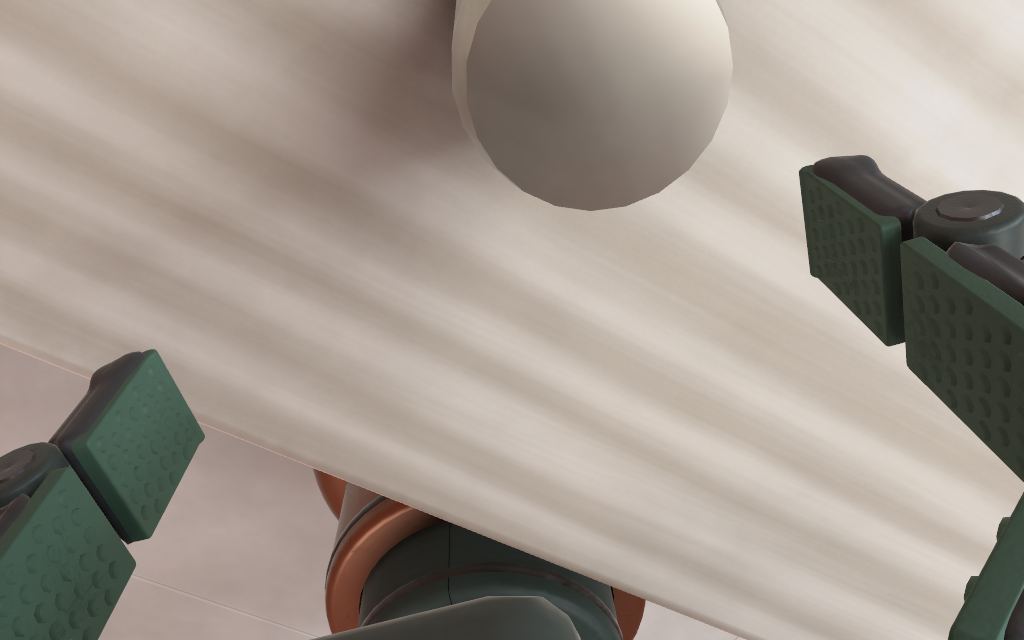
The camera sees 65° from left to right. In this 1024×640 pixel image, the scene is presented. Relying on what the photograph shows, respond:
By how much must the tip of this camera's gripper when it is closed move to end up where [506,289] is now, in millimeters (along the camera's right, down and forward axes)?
(4, -13, 220)

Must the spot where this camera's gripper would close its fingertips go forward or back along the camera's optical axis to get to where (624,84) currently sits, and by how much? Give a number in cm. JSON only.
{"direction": "forward", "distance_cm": 3.0}

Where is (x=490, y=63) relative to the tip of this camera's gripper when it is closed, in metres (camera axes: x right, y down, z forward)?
(0.001, -0.062, 0.028)

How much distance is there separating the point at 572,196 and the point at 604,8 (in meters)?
0.048

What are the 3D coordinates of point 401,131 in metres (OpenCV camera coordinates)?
(-0.049, -0.083, 0.354)

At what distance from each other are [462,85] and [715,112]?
0.066 meters

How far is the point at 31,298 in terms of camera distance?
38.2cm

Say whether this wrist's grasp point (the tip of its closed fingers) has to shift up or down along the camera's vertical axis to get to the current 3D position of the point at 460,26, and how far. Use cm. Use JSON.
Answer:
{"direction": "up", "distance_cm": 7.4}

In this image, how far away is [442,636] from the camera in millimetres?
32

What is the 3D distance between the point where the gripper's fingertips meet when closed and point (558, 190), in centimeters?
5.8

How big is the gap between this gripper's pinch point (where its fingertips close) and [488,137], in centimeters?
5.8

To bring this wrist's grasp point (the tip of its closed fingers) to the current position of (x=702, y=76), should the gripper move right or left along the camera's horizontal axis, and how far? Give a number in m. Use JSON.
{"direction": "right", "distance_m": 0.054}

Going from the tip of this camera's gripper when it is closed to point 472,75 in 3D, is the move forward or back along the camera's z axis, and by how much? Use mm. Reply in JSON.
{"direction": "forward", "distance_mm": 29}

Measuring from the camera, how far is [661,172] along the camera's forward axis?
21.5 cm

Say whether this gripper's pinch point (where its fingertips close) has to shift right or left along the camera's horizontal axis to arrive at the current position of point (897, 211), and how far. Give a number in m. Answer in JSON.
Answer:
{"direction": "right", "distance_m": 0.070}

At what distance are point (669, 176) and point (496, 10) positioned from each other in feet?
0.205

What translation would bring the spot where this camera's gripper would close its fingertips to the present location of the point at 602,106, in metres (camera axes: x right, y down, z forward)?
(0.029, -0.052, 0.032)

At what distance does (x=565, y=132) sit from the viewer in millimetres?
208

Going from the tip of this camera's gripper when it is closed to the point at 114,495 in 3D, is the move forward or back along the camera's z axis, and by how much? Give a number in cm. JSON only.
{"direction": "back", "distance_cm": 2.4}

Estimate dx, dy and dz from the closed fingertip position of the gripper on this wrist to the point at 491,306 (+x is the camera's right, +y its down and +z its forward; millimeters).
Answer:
(-4, -4, 224)
